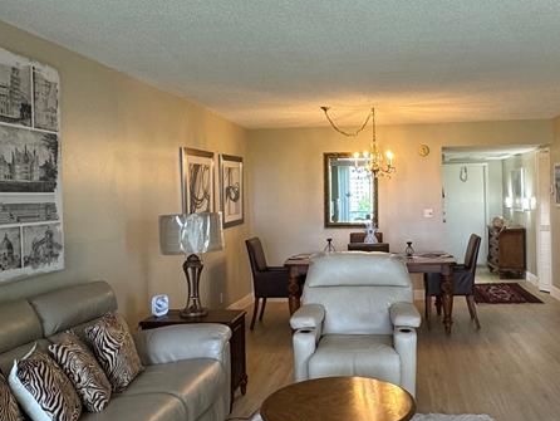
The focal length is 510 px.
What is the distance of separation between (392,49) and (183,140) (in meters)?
2.56

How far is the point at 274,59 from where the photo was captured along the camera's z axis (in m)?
3.71

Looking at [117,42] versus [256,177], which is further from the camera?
[256,177]

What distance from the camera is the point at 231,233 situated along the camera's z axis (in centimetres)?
657

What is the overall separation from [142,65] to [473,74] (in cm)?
259

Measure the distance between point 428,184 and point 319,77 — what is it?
320 cm

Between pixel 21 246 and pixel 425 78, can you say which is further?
pixel 425 78

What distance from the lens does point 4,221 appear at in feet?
9.74

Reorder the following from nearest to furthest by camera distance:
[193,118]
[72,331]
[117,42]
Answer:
1. [72,331]
2. [117,42]
3. [193,118]

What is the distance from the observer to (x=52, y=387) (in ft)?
7.57

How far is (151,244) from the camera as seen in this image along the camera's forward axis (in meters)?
4.49

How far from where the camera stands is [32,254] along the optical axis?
312 cm

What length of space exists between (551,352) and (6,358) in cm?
408

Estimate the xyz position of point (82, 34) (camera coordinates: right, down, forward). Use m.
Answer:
(-1.16, -1.06, 3.26)

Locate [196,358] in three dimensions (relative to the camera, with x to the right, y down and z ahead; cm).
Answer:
(-48, 88, 315)

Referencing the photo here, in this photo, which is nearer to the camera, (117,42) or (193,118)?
(117,42)

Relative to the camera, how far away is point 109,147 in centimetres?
397

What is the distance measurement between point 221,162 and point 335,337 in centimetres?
324

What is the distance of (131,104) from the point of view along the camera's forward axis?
4287 mm

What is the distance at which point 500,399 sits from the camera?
338cm

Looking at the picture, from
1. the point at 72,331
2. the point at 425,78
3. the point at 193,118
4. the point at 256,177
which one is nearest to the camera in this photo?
the point at 72,331

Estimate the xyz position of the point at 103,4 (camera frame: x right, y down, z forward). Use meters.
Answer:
(-0.88, -1.05, 2.75)

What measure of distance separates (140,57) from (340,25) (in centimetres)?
152
